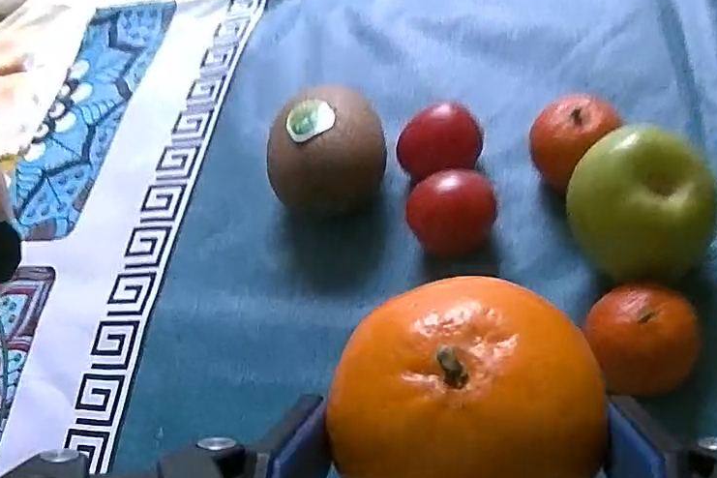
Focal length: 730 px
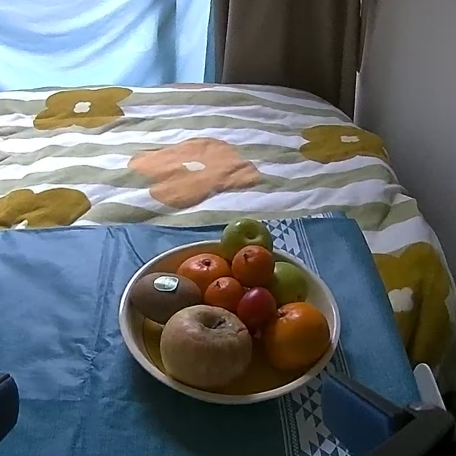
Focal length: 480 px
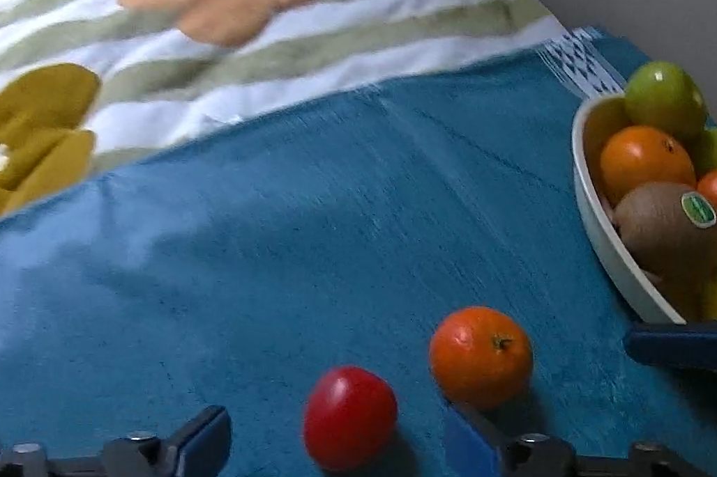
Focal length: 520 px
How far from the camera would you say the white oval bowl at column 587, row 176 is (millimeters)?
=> Around 223 millimeters
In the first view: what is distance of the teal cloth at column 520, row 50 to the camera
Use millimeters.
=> Around 335 millimeters
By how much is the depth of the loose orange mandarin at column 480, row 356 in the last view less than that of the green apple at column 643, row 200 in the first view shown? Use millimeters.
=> 42 millimeters
